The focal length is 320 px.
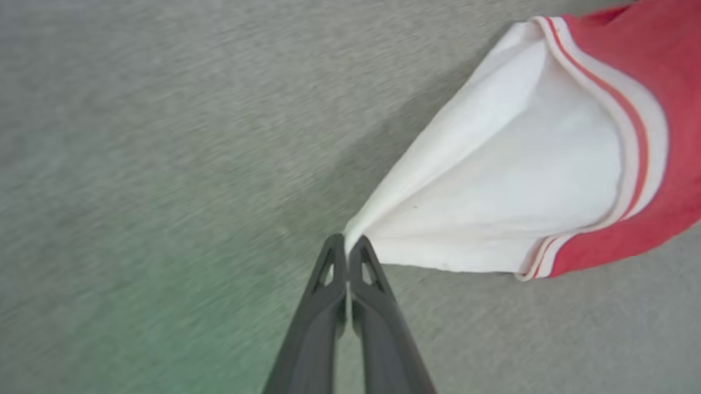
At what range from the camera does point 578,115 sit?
0.17 metres

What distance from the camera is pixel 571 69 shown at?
16.7 centimetres

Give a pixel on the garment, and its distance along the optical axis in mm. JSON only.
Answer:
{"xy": [524, 185], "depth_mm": 148}

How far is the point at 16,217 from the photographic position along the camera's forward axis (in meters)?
0.12

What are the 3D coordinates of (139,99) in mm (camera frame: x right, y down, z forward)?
(-89, -41, 132)

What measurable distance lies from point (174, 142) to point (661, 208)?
26.0 cm

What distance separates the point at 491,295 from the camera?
152 millimetres

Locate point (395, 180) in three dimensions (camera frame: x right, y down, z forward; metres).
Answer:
(0.018, -0.007, 0.126)

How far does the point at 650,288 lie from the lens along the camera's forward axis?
184mm

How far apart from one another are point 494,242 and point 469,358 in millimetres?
55

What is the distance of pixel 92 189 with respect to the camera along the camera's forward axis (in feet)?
0.40

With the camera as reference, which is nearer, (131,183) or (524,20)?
(131,183)

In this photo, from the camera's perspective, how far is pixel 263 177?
0.14 meters

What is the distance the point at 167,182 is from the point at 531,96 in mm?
179

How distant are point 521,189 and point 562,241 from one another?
0.131 ft

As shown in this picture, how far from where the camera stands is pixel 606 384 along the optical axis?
170 mm

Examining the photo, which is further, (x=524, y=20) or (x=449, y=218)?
(x=524, y=20)
